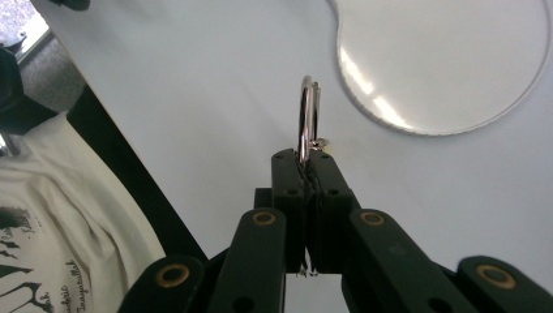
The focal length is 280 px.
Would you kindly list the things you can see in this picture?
I can see a black gripper, a shiny metal loop, a pale tabletop, a rounded clear or whitish item, and cream fabric with dark printing.
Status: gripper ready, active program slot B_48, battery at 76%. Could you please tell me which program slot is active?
The active program slot is B_48.
Compute the depth of the disc seen at (445, 67) in camera coordinates. Round it.
About 24cm from the camera.
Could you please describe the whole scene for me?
A black gripper is holding a shiny metal loop above a pale tabletop. A clear or whitish item with a rounded, curved outline lies on the table at the upper right. At the left, beyond the table's edge, there is some cream fabric with dark printing on it.
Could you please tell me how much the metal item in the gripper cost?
Sorry, I can't tell its price.
